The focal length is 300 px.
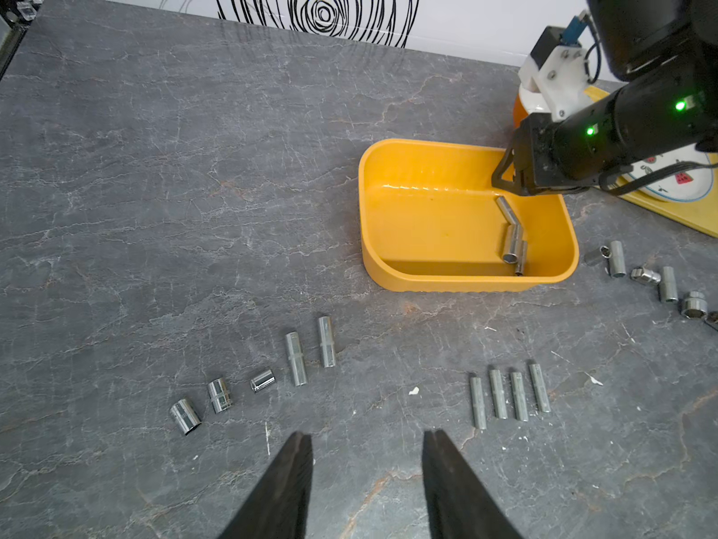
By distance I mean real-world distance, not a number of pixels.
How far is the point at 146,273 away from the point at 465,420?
1.167 feet

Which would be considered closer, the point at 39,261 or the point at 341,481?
the point at 341,481

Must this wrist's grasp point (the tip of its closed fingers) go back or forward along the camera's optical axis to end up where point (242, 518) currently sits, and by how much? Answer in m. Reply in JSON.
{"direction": "back", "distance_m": 0.034}

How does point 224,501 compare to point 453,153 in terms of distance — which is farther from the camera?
point 453,153

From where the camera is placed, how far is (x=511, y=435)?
0.31 meters

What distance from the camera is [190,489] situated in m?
0.25

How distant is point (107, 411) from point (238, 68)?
425 millimetres

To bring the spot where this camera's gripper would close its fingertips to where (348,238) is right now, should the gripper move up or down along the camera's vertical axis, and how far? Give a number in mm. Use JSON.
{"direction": "up", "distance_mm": 86}

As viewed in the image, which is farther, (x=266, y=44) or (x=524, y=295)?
(x=266, y=44)

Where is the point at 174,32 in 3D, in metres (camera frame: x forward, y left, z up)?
(0.447, 0.267, 0.322)

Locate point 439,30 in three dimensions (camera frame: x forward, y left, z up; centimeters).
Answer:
(52.5, -14.2, 38.9)

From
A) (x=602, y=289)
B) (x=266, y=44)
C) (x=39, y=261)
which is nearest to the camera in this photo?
(x=39, y=261)

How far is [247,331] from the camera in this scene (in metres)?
0.31

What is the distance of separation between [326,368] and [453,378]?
0.14 m

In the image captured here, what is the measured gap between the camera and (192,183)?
1.180 feet

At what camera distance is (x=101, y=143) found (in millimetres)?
361

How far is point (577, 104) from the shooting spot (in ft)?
0.95

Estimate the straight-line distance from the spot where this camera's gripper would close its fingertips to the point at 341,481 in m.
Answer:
0.22

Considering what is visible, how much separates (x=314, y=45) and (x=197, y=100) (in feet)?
0.67

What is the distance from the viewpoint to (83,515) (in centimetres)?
23.8

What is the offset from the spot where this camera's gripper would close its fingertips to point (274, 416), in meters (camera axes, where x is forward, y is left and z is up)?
(0.188, 0.081, -0.077)

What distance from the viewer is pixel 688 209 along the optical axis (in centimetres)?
47.1

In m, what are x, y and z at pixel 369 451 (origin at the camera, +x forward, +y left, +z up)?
(0.283, -0.010, -0.161)

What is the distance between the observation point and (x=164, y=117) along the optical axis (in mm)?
388

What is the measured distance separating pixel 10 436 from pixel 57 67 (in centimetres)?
40.5

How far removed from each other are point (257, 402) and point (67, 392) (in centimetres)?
15.9

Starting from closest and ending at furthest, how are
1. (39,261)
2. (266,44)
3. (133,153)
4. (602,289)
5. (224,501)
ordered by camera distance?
(224,501), (39,261), (133,153), (602,289), (266,44)
